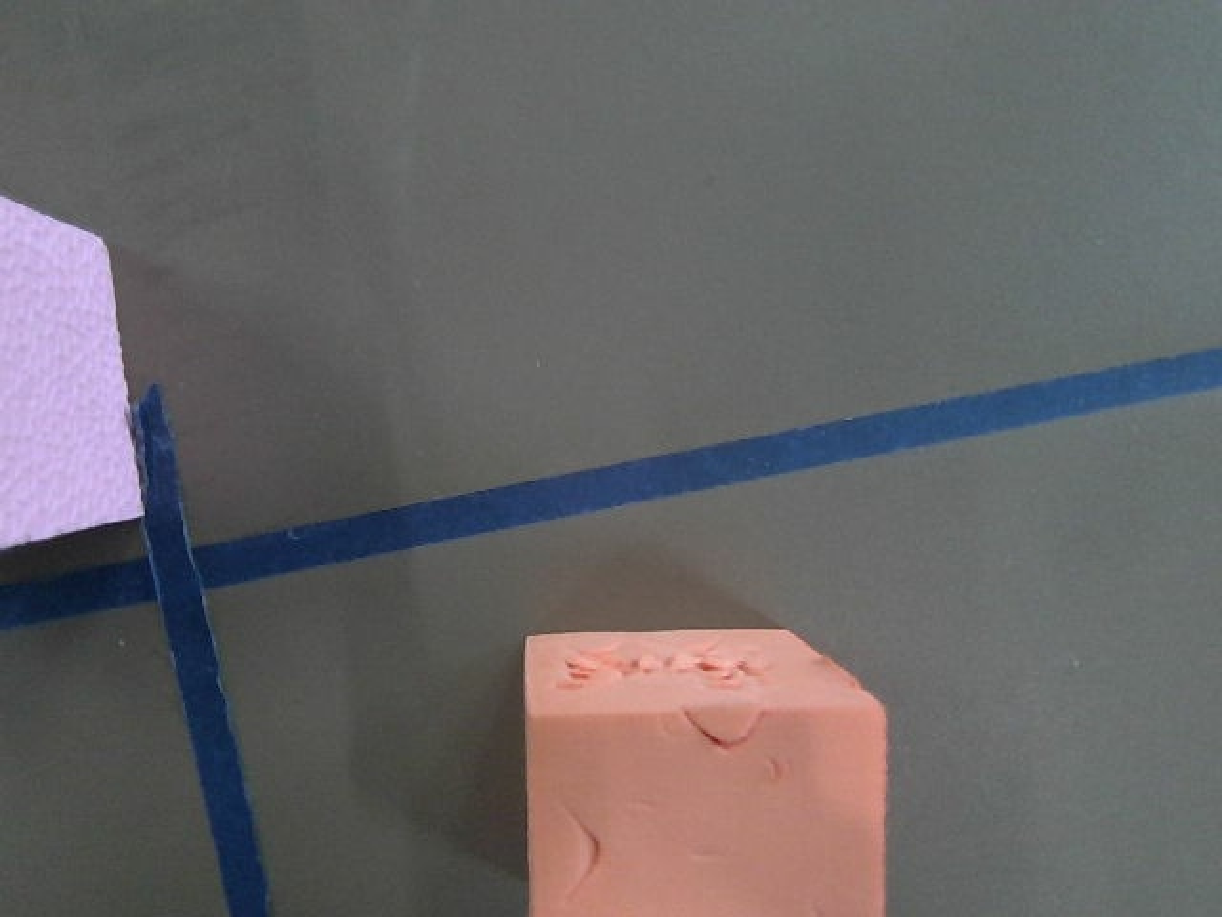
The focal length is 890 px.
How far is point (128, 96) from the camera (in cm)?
19.0
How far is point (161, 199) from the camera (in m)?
0.192
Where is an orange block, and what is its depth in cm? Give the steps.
Pixel: (707, 765)
Endpoints: (527, 773), (884, 773)
Apparent size = 884 − 527 = 357 px
Actual size ≈ 6.1 cm
Distance from the camera = focal length × actual size / apparent size = 890 × 6.1 / 357 = 15.2 cm
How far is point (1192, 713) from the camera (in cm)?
22.4
